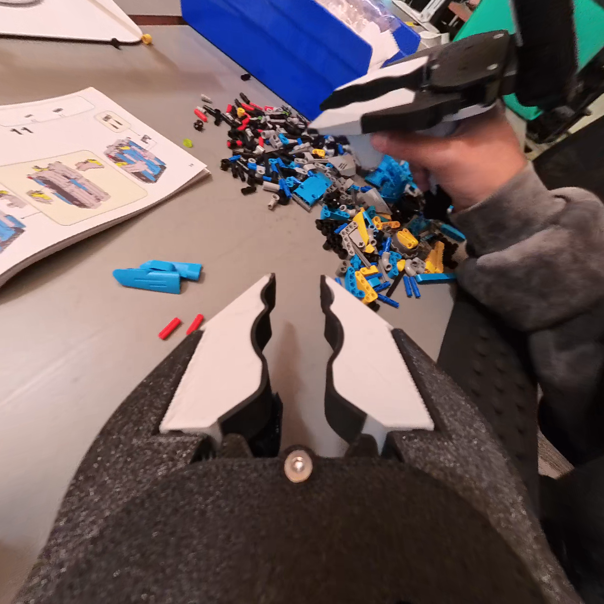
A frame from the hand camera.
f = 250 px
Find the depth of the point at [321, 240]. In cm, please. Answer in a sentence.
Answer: Seen from the camera, the point at [321, 240] lies at a depth of 25.4 cm.
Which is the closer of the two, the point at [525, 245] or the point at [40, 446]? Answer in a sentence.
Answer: Between the point at [525, 245] and the point at [40, 446], the one that comes first in depth is the point at [40, 446].
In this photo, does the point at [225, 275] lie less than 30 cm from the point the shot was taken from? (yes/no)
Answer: yes
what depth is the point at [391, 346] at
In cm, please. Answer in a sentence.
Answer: The point at [391, 346] has a depth from the camera of 8.6 cm.
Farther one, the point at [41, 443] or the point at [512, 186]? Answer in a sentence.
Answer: Of the point at [41, 443] and the point at [512, 186], the one farther from the camera is the point at [512, 186].
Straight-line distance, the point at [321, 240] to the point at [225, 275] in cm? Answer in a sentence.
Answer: distance from the point at [321, 240] to the point at [225, 275] is roughly 10.5 cm
